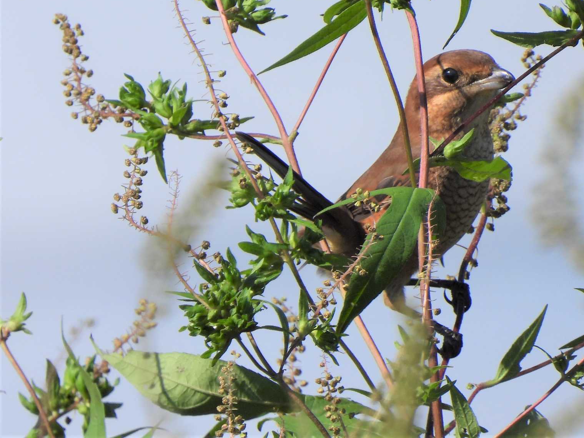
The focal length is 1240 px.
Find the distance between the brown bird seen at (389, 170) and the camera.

54 centimeters.

